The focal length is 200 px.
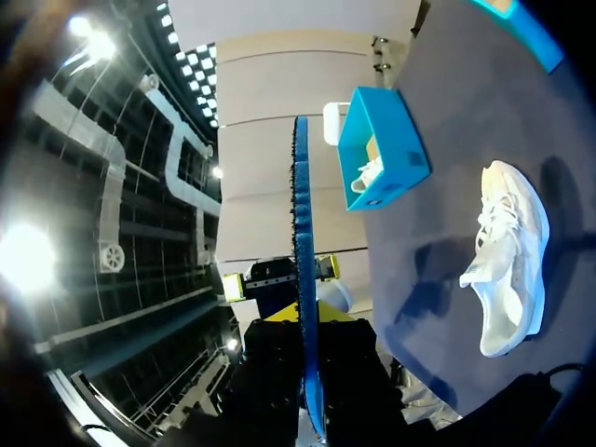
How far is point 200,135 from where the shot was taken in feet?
17.832

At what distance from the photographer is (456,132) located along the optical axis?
0.293 metres

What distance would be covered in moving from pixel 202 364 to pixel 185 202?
562.2 centimetres

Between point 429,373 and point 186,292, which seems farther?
point 186,292

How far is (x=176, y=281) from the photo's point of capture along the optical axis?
186.22 inches

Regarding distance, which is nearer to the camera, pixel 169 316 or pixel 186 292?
pixel 169 316

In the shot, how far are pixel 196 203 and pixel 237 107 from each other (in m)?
5.127

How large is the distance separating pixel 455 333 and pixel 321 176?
1.817 meters

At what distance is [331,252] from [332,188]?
668 mm

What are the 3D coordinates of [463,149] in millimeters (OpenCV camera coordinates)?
(311, -163, 287)

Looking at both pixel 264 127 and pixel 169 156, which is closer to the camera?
pixel 264 127

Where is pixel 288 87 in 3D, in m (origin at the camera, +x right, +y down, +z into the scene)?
(-0.243, -1.489, 1.654)

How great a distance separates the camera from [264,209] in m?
1.863

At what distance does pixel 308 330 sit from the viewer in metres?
0.076

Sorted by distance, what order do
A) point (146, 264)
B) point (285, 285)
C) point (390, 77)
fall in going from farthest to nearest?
point (146, 264) → point (390, 77) → point (285, 285)

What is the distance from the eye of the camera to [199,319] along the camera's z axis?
532.1 centimetres

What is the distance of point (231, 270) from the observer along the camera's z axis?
5.496ft

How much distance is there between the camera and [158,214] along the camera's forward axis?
13.846ft

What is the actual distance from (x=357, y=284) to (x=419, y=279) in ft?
4.422

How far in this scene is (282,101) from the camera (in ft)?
5.630

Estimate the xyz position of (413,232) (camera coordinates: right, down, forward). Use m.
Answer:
(0.311, 0.009, 0.538)

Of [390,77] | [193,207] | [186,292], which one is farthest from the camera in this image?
[193,207]

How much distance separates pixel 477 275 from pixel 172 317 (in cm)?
649.6
